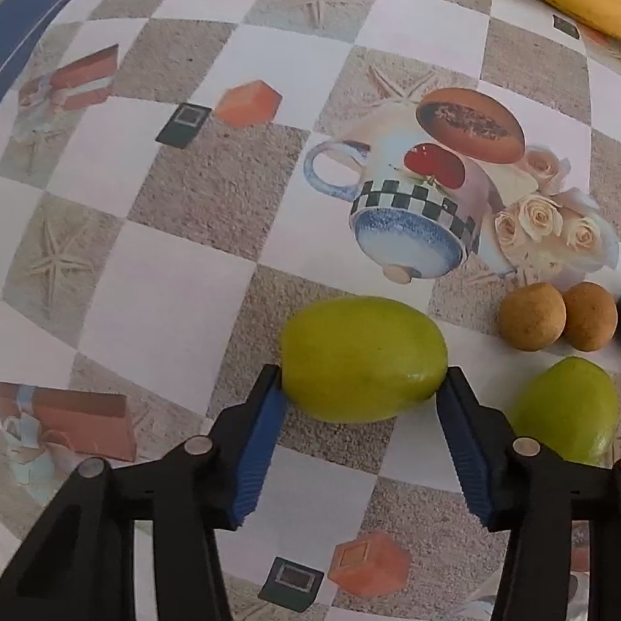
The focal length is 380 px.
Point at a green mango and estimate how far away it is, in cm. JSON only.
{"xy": [364, 359], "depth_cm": 9.8}
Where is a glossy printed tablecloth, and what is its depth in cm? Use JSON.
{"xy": [204, 185], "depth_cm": 14.5}
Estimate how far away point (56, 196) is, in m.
0.141
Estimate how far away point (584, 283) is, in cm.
12.6
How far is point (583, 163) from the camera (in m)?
0.156
